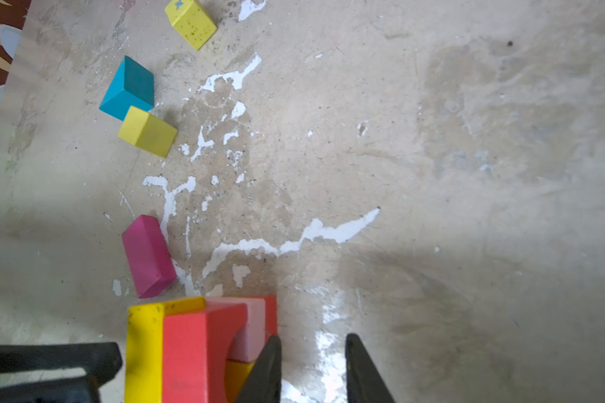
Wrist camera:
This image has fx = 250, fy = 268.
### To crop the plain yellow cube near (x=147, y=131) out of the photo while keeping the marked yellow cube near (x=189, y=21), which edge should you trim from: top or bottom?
bottom

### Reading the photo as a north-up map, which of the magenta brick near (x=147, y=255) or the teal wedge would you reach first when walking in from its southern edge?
the magenta brick

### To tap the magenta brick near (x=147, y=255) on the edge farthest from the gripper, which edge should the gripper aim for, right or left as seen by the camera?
left

